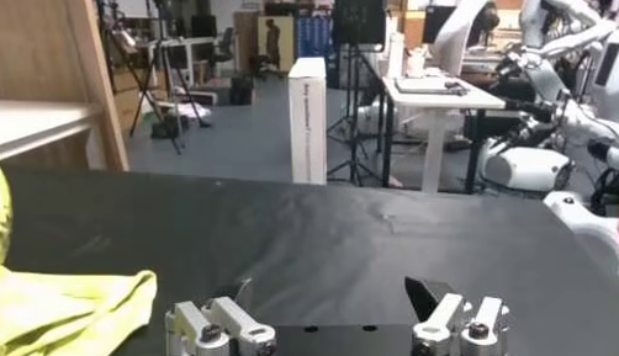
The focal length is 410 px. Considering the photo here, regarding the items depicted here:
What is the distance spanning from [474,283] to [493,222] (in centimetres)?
15.8

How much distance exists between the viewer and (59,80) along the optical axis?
63.52 inches

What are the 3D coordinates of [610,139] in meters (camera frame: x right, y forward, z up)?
(1.075, 1.437, 0.136)

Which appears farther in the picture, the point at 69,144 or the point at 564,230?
the point at 69,144

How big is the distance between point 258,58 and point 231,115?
2.099 metres

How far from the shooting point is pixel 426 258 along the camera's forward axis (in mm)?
471

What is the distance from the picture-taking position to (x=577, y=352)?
334 millimetres

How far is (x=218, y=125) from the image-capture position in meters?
4.337

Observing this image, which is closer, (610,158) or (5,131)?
(5,131)

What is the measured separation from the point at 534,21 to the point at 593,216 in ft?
4.905

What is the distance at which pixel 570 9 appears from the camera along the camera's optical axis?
237.6 cm

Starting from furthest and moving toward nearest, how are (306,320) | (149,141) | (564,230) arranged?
(149,141) > (564,230) > (306,320)

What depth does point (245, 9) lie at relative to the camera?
6434mm

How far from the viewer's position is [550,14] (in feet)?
8.450

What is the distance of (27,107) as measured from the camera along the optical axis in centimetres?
130.1

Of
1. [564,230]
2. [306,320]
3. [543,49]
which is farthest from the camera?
[543,49]

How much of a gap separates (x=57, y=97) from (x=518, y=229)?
5.713 ft

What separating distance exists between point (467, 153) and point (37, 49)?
9.923ft

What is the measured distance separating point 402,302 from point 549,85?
2.635 metres

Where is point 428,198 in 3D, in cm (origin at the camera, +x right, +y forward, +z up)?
(18.4, 62.8, -3.3)

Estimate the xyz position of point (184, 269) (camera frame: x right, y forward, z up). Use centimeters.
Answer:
(-14.1, 45.3, -10.3)

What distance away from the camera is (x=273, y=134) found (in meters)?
3.961

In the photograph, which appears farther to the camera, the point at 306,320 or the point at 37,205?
the point at 37,205
